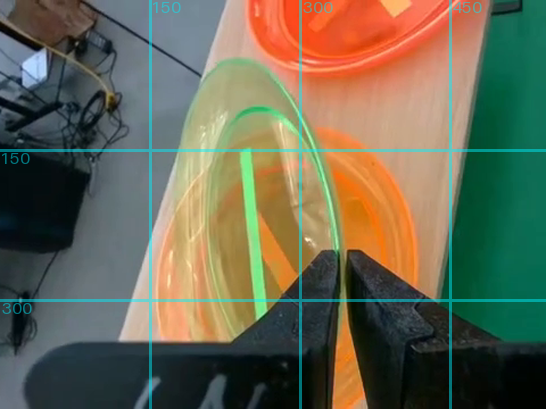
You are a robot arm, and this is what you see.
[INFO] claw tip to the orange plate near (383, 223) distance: 6.9 cm
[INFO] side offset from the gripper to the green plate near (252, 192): Left by 3.8 cm
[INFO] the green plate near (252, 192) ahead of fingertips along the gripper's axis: 6.7 cm
